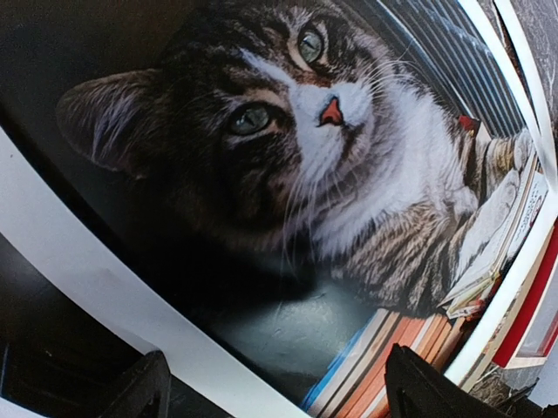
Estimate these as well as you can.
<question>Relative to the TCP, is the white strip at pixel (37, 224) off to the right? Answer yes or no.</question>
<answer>no</answer>
